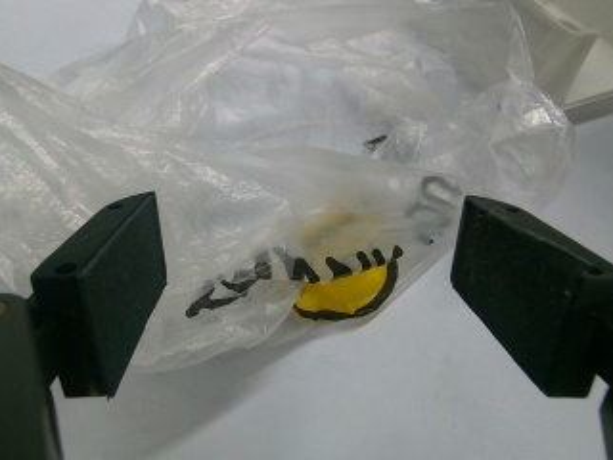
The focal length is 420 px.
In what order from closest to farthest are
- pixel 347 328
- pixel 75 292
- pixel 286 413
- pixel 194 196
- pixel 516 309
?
pixel 75 292 < pixel 516 309 < pixel 194 196 < pixel 286 413 < pixel 347 328

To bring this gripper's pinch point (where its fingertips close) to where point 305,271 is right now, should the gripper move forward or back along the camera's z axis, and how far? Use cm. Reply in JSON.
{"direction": "forward", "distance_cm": 6.2}

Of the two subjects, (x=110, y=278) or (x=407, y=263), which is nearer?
(x=110, y=278)

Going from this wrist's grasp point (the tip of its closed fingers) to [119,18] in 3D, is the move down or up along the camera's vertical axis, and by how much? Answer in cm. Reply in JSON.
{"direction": "up", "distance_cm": 15.9}

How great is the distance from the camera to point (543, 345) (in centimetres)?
8.2

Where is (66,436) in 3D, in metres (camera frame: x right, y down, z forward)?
(-0.090, 0.077, 0.149)

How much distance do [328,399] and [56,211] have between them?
135 millimetres

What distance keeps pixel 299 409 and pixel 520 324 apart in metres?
0.12

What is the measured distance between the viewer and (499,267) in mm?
94

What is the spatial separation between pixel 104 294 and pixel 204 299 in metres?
0.07

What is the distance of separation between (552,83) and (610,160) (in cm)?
9.3

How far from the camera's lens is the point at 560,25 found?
1.016ft

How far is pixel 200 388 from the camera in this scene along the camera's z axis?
17.3cm

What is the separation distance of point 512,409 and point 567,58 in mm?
263

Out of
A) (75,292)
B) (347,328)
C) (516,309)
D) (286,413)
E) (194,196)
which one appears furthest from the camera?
(347,328)

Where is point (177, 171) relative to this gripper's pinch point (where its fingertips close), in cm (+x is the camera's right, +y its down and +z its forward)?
(-4.1, -1.5, 2.9)

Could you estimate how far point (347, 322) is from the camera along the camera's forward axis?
21.2 centimetres

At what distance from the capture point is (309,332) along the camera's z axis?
203 millimetres

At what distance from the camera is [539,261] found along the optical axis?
0.08 metres

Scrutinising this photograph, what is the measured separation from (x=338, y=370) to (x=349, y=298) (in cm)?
3.5

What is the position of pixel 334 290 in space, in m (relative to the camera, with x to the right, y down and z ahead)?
(0.013, 0.029, 0.204)

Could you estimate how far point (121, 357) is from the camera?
0.08 metres

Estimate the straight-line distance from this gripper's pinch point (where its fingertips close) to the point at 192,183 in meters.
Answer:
0.05

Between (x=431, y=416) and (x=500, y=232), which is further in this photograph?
(x=431, y=416)

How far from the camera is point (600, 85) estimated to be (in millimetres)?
460

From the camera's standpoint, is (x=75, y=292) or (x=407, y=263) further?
(x=407, y=263)

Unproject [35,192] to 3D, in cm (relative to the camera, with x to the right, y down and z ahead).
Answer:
(-8.2, -1.1, 12.1)
